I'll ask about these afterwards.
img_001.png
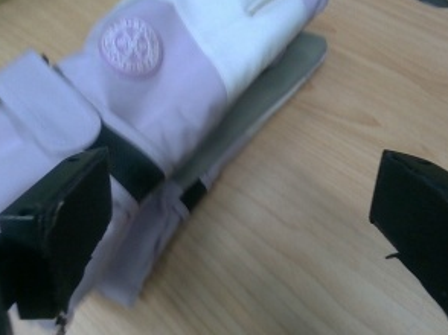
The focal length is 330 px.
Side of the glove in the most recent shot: left.
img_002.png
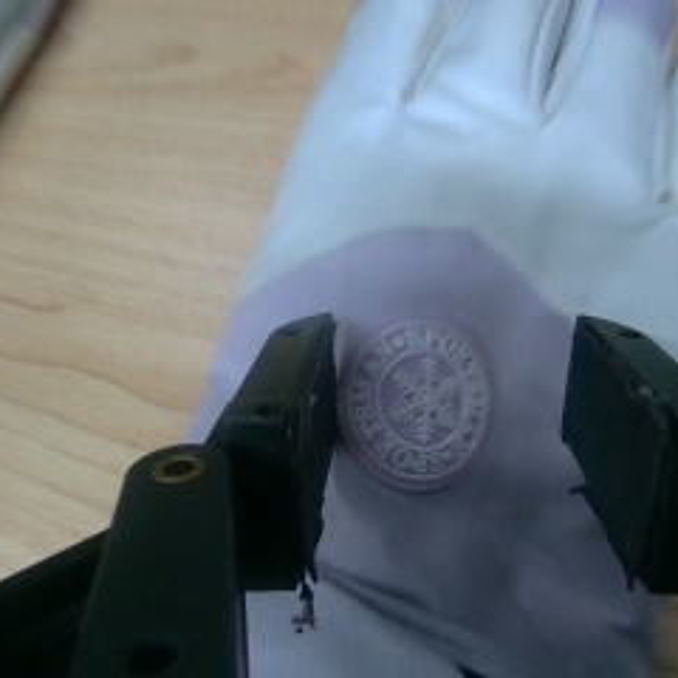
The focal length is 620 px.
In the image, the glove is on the right.
